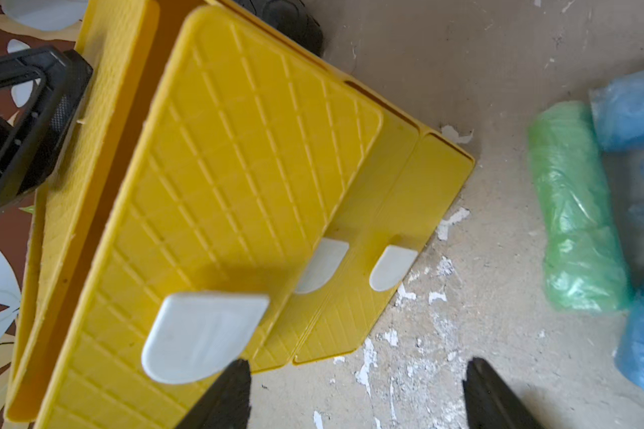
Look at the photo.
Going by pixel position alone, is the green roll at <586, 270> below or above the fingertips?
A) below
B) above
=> B)
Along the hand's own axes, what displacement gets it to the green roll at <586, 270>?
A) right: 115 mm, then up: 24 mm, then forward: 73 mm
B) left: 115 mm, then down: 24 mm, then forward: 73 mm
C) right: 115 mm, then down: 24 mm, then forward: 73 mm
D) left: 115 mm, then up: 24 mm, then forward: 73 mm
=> C)
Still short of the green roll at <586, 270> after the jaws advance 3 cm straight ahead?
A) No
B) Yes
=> B)
